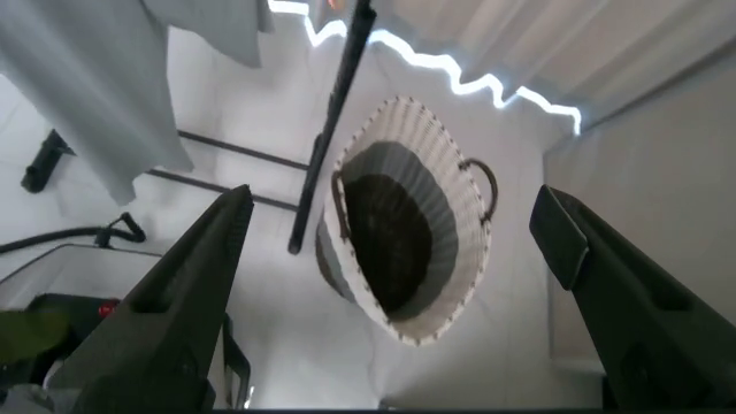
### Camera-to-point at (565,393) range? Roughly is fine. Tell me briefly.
Estimated at 1.2 m.

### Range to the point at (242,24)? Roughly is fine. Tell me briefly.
0.7 m or so.

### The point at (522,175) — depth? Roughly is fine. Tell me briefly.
Roughly 1.4 m from the viewpoint.

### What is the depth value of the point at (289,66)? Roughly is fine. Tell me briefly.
Somewhere near 1.3 m.

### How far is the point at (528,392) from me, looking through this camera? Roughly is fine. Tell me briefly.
Maybe 1.2 m.

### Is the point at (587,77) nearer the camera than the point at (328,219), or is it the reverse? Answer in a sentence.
It looks like the point at (328,219) is nearer.

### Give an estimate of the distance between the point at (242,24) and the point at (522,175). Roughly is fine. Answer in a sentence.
The distance is about 1.1 m.

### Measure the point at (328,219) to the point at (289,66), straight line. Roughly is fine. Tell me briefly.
Best guess: 0.7 m.

